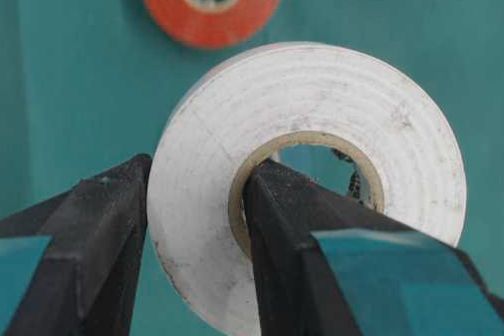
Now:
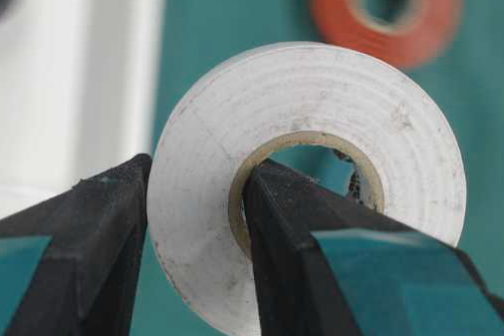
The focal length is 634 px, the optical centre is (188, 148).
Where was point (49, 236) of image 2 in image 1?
on the gripper
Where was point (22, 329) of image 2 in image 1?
on the gripper
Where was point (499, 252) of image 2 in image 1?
hidden
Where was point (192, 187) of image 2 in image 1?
moved
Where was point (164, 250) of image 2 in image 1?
moved
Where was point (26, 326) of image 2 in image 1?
on the gripper
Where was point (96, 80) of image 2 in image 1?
out of view
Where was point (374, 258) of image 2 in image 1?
on the gripper
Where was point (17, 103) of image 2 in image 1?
out of view
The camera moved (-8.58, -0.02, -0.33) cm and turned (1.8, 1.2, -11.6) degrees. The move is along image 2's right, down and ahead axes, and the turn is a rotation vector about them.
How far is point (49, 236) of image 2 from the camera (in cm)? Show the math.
Match in image 1: it moves with the camera, so can't triangulate
Depth ≈ 9.2 cm
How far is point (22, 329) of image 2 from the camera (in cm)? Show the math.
Match in image 1: it moves with the camera, so can't triangulate
Depth ≈ 7.4 cm
